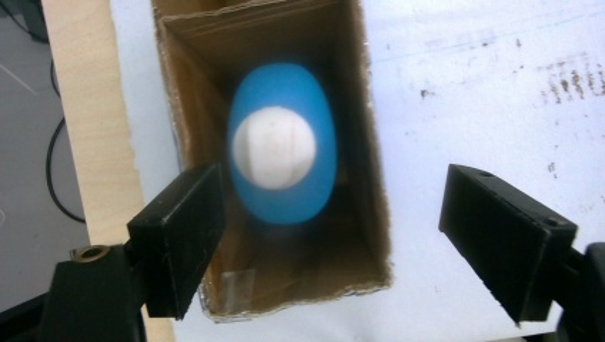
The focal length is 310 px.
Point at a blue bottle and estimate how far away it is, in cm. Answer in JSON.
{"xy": [281, 146], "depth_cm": 12.3}
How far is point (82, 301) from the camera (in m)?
0.054
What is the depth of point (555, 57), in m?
0.297
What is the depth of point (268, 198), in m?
0.137
